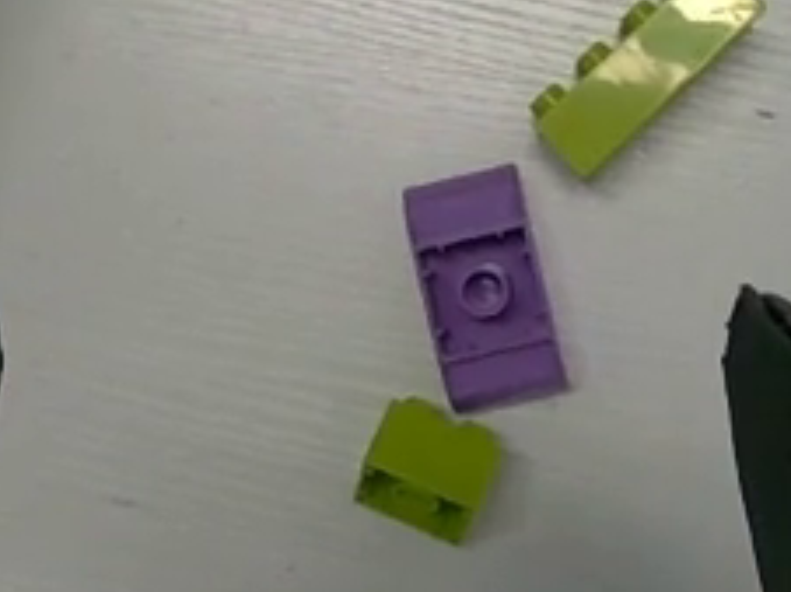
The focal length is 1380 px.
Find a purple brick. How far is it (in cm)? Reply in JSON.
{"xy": [488, 285], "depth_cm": 36.3}
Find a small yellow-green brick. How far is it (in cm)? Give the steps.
Location: (425, 467)
Edges: (373, 443), (488, 495)
Apparent size = sqrt((488 - 373)**2 + (495 - 443)**2) = 126 px
Actual size ~ 3.2 cm
Depth = focal length * actual size / apparent size = 1380 * 3.2 / 126 = 35.0 cm
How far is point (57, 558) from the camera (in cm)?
39.1
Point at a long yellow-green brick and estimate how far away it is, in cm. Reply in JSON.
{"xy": [645, 64], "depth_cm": 34.8}
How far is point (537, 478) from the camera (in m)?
0.38
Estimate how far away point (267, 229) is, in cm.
38.8
